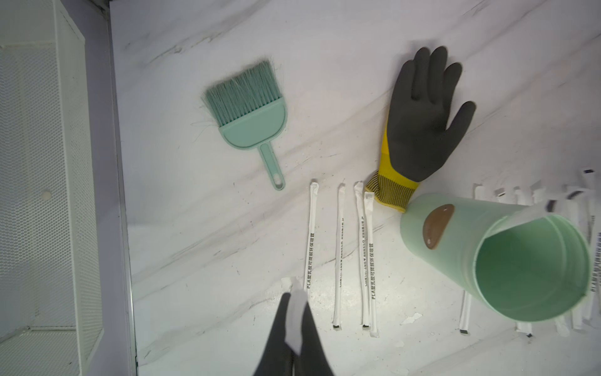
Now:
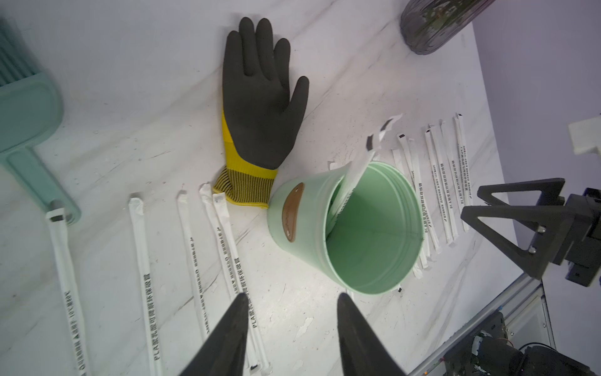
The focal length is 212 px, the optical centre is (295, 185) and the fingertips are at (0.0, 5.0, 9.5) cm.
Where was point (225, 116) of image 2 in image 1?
[387, 133]
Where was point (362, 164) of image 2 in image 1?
[535, 216]
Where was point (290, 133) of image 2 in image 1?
[443, 153]
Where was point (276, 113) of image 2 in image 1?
[432, 132]
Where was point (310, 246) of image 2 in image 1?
[454, 260]
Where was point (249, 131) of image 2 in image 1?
[404, 146]
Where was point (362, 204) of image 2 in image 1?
[513, 240]
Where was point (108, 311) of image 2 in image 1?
[288, 247]
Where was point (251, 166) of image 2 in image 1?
[399, 175]
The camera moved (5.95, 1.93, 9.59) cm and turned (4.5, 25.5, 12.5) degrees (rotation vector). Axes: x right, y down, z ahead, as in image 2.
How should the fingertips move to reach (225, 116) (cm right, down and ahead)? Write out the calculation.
Match in image 1: (387, 133)
Lens distortion: small
With the camera's turn undone = (387, 133) rotated by (-4.5, -25.5, -12.5) degrees = (277, 146)
Disparity in x = 277 − 225 = 52 px
Pixels from centre = 277 − 295 = -18 px
Depth = (focal length × move right − pixels from centre × move ahead) / disparity = (212 × 5.95 − (-18) × 9.59) / 52 = (1261.4 − (-172.62)) / 52 = 1434.02 / 52 = 27.6 cm
Right of the camera ≈ -9.1 cm
Down from the camera ≈ -8.3 cm
Offset = (right, down, depth) − fingertips = (-9.1, -8.3, 27.6) − (0.0, 5.0, 9.5) = (-9.1, -13.3, 18.1) cm
Between the fingers? no
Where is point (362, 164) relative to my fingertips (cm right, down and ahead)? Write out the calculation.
Match in image 1: (535, 216)
Lens distortion: small, but non-square pixels can throw off triangulation
Depth by eye ≈ 13.7 cm
Right of the camera = (x − centre x) × depth / focal length = (362 − 295) × 13.7 / 212 = 4.3 cm
Down from the camera = (y − centre y) × depth / focal length = (164 − 185) × 13.7 / 212 = -1.4 cm
Offset = (right, down, depth) − fingertips = (4.3, -1.4, 13.7) − (0.0, 5.0, 9.5) = (4.3, -6.4, 4.2) cm
Between the fingers? no
